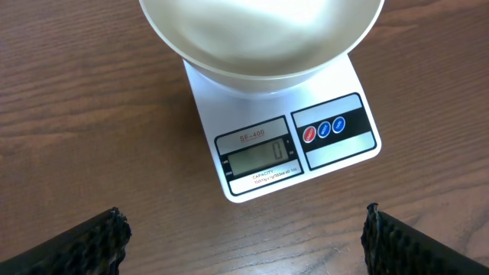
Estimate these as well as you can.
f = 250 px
Taking its longest dimension, the display at (267, 153) measures about 5.1 cm.
The width of the display at (267, 153) is 2.0 cm.
In camera coordinates, the digital scale at (287, 137) has a depth of 22.4 cm.
